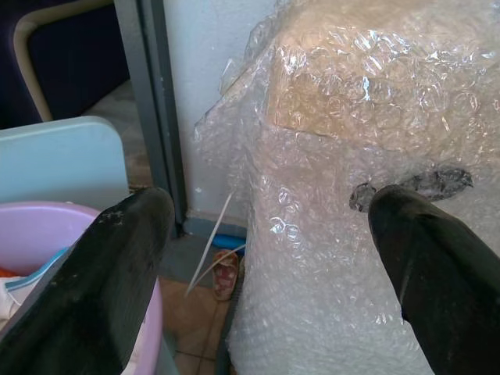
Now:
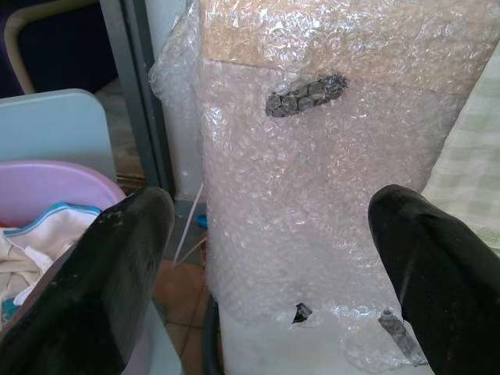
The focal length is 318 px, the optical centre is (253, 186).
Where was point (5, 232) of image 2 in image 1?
[6, 284]
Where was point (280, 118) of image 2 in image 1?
hidden
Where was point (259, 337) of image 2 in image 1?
out of view
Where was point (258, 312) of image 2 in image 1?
out of view
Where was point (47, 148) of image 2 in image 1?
[56, 183]
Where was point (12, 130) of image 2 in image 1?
[18, 165]
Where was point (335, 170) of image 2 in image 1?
hidden
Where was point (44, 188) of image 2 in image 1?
[51, 232]
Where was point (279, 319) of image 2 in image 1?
out of view
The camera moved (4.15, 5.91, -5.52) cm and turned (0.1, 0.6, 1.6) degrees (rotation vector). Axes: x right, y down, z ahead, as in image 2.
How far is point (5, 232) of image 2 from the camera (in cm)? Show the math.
Match in image 1: (6, 284)
Lens distortion: small
With the camera's turn undone = (6, 284) rotated by (-0.1, -0.6, -1.6) degrees = (3, 292)
Parallax in y = 292 - 232 = 60 px
Pixels from centre = 292 - 186 = 106 px
Depth = (focal length * move down - pixels from centre * move ahead) / parallax = (318 * 5.91 - 106 * (-5.52)) / 60 = (1879.38 - (-585.12)) / 60 = 2464.5 / 60 = 41.1 cm
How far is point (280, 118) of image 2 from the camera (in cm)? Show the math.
Match in image 1: hidden, so can't triangulate
Depth by eye: about 22.1 cm
